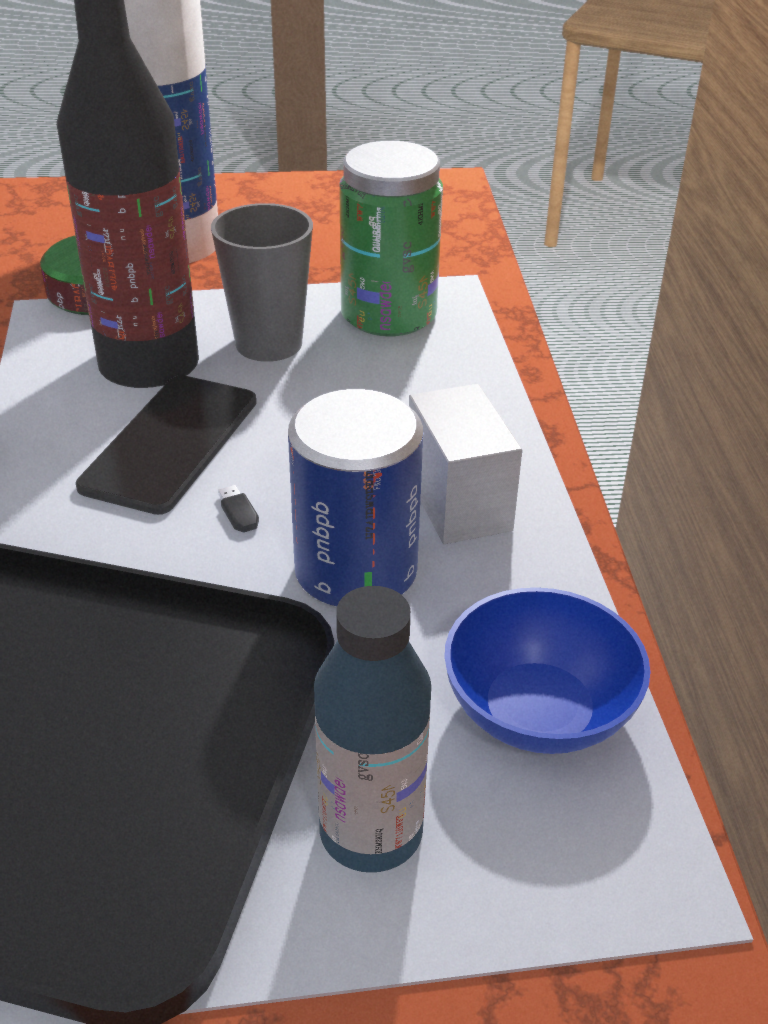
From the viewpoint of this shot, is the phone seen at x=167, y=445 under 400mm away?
nope

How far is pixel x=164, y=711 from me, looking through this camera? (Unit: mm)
The camera is 606mm from pixel x=164, y=711.

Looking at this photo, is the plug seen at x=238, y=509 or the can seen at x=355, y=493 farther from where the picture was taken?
It would be the plug.

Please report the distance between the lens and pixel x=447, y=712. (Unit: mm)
Around 612mm.

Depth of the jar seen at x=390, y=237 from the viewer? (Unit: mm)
It's roughly 846mm from the lens.

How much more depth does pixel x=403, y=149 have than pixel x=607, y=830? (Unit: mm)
By about 305mm.

